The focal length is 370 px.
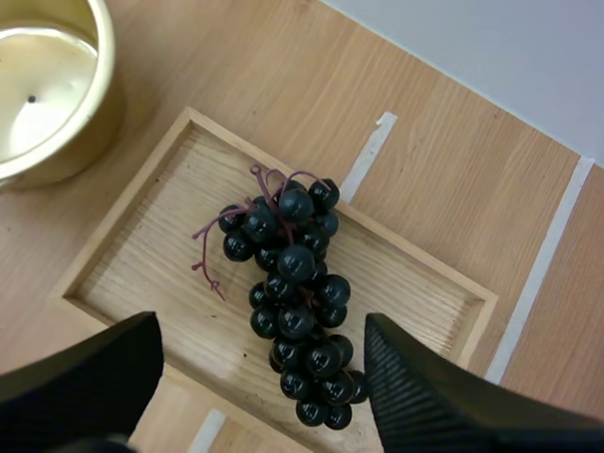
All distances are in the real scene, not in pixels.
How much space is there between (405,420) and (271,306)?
152 mm

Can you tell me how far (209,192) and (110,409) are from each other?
0.635ft

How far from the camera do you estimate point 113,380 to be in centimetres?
8.9

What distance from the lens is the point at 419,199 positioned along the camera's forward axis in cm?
28.9

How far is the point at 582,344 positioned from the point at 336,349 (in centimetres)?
21.0

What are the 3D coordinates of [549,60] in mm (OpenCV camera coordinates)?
(213, -147, 316)

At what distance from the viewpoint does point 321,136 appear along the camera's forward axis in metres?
0.290

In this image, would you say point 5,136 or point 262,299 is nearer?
point 262,299

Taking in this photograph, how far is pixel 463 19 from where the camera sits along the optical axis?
31.6 centimetres

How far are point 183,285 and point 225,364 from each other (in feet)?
0.201

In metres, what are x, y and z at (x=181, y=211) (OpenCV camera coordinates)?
(-0.088, -0.013, 0.263)

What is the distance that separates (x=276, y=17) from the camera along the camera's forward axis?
304 millimetres

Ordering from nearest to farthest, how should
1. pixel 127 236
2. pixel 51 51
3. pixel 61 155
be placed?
1. pixel 61 155
2. pixel 127 236
3. pixel 51 51

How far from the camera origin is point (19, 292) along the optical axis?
0.252 meters

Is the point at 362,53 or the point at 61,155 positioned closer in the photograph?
the point at 61,155

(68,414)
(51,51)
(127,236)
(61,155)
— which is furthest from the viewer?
(51,51)

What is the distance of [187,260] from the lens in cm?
25.8

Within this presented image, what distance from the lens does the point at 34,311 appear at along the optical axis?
0.823 feet

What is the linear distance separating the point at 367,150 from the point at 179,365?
8.20 inches

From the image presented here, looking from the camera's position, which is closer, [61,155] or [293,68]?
[61,155]

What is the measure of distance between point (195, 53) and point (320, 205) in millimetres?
168

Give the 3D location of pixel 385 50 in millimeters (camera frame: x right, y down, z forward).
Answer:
(68, -151, 308)

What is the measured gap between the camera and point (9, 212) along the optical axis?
259 mm
